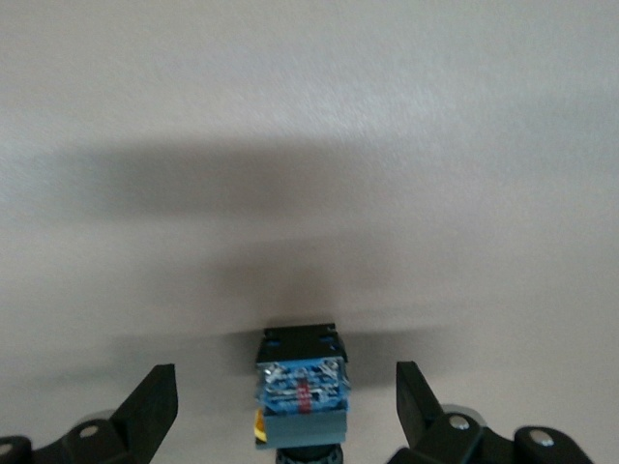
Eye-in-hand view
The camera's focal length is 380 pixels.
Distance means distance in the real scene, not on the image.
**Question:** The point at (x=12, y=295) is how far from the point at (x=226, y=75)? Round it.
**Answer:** Around 13 cm.

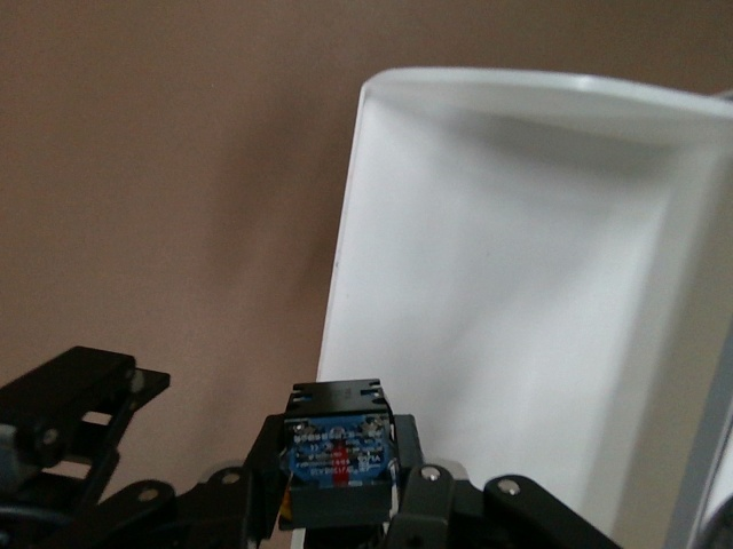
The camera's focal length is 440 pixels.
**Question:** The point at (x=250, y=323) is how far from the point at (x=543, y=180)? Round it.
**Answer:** Around 32 cm.

